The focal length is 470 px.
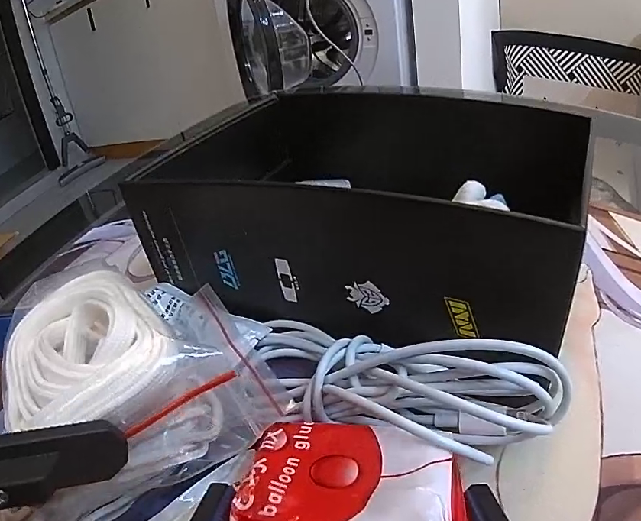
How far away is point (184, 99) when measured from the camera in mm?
1795

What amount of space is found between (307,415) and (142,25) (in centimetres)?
197.5

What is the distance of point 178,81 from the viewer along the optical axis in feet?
5.747

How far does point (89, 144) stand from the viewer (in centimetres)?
225.5

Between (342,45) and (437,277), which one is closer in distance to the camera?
(437,277)

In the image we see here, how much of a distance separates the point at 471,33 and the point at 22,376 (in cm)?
137.4

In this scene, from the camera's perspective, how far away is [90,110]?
209.7 centimetres

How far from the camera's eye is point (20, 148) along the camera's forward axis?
257.9 centimetres

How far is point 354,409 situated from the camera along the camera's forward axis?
131mm

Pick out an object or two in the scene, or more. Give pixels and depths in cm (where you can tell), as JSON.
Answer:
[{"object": "coiled grey cable", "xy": [427, 386]}, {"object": "open black box", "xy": [373, 248], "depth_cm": 14.4}]

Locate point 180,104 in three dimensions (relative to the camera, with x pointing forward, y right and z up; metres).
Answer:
(1.824, -0.571, 0.672)

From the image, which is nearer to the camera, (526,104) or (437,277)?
(437,277)

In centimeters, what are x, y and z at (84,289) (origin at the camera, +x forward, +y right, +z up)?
(16.0, -8.8, -0.6)

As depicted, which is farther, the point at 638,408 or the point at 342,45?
the point at 342,45

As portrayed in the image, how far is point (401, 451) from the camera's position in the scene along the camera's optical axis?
109mm

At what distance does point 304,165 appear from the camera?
0.918 feet

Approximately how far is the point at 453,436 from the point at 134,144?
2.261 m

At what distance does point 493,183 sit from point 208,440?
0.178 metres
